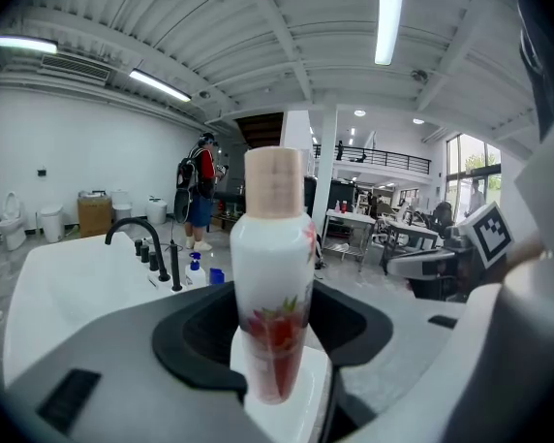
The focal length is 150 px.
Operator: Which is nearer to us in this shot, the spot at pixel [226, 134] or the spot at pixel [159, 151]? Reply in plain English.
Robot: The spot at pixel [159, 151], I think.
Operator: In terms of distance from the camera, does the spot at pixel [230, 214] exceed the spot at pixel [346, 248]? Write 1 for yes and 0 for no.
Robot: 1
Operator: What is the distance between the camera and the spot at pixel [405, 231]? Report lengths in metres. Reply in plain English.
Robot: Somewhere near 1.72 m.
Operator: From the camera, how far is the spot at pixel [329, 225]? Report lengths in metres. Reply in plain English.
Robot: Somewhere near 2.56 m.
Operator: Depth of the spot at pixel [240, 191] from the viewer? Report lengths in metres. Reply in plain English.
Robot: Close to 2.86 m.
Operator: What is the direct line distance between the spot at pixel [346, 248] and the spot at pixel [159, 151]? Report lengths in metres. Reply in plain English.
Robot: Around 4.43 m.
